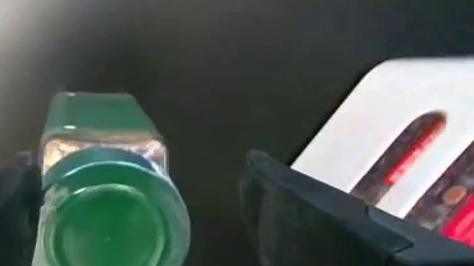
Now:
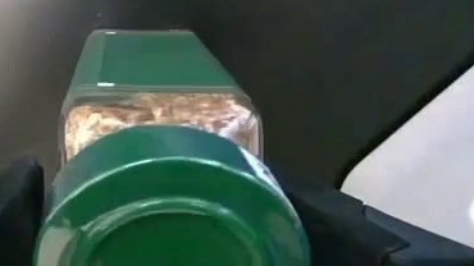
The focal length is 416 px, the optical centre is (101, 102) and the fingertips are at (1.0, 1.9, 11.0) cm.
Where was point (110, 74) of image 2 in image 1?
[72, 120]
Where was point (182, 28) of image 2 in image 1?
[123, 92]
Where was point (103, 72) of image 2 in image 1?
[67, 119]
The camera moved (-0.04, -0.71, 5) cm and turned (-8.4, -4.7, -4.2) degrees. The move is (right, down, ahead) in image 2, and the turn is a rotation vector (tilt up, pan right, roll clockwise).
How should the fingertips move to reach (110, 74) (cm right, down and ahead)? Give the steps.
In image 1: (72, 120)
Lens distortion: small, but the point shifts too little to triangulate reliably
Depth by eye ~ 9.7 cm
Right of the camera = (x - centre x) * depth / focal length = (110 - 101) * 9.7 / 416 = 0.2 cm
Down from the camera = (y - centre y) * depth / focal length = (74 - 102) * 9.7 / 416 = -0.7 cm
From the fingertips = (right, down, depth) - fingertips = (0.2, -0.7, 9.7) - (1.0, 1.9, 11.0) = (-0.8, -2.6, -1.3) cm
Between the fingers? no
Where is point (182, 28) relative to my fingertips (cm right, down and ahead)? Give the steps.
In image 1: (123, 92)
Lens distortion: small
Corrected for the turn = (123, 92) rotated by (8.4, 4.7, 4.2) degrees = (161, 33)
Shift in x = 161 - 182 = -21 px
Pixels from centre = 161 - 101 = 60 px
Depth = (focal length * move right - pixels from centre * move ahead) / shift = (416 * (-0.04) - 60 * 5) / (-21) = (-16.64 - 300) / (-21) = -316.64 / (-21) = 15.1 cm
Right of the camera = (x - centre x) * depth / focal length = (182 - 101) * 15.1 / 416 = 2.9 cm
Down from the camera = (y - centre y) * depth / focal length = (28 - 102) * 15.1 / 416 = -2.7 cm
From the fingertips = (right, down, depth) - fingertips = (2.9, -2.7, 15.1) - (1.0, 1.9, 11.0) = (1.9, -4.6, 4.1) cm
Between the fingers? no
